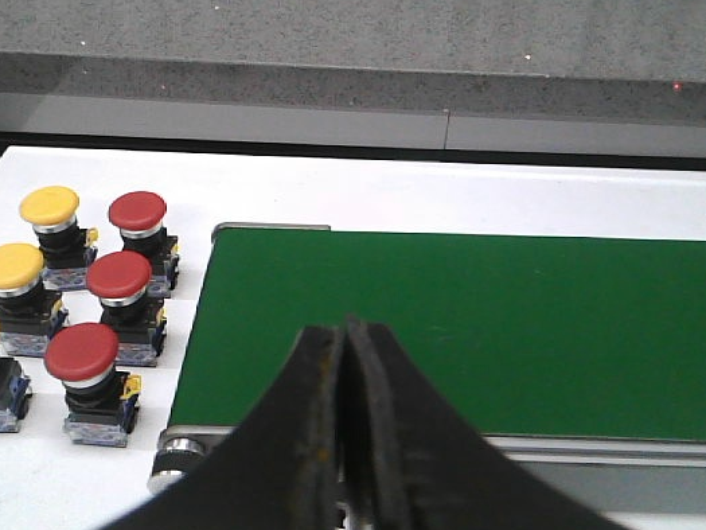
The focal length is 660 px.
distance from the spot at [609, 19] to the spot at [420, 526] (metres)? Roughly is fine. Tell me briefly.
The distance separating the spot at [609, 19] and the spot at [420, 526] is roughly 0.67 metres.

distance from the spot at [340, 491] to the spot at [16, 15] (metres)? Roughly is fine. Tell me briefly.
The distance separating the spot at [340, 491] and the spot at [16, 15] is roughly 0.64 metres.

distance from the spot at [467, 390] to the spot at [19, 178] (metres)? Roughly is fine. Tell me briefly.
The distance separating the spot at [467, 390] and the spot at [19, 178] is roughly 0.45 metres.

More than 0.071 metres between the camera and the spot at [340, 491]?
yes

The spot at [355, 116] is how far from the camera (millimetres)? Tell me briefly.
Seen from the camera, the spot at [355, 116] lies at a depth of 591 millimetres.

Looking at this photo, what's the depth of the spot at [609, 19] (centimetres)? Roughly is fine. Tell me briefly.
From where the picture was taken, the spot at [609, 19] is about 63 centimetres away.

